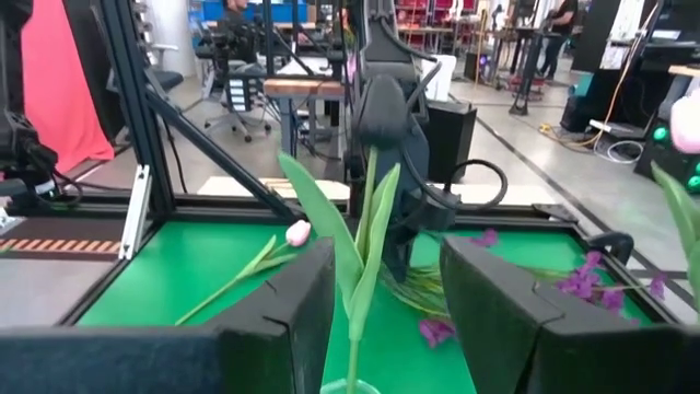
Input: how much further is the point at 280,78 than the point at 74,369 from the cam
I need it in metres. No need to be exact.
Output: About 1.8 metres
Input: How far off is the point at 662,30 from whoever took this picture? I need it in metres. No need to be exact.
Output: About 3.0 metres
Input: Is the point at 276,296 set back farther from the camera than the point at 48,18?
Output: Nope
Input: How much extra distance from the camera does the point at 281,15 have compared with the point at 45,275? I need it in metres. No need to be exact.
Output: About 2.8 metres
